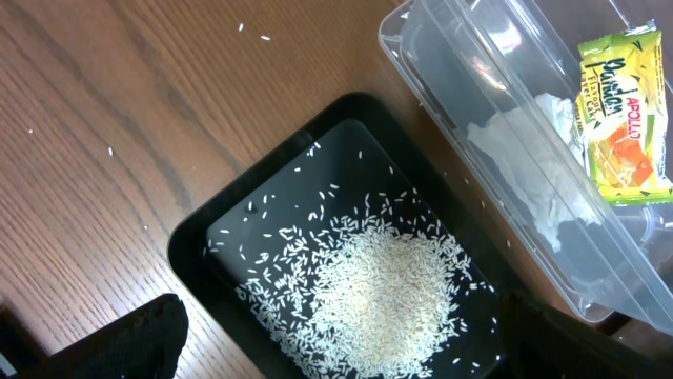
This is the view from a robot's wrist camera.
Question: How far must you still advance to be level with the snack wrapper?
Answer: 7.3 in.

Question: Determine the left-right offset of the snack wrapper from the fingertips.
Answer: 8.4 in to the right.

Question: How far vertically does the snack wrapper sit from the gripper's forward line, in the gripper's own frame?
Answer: 0.7 in up.

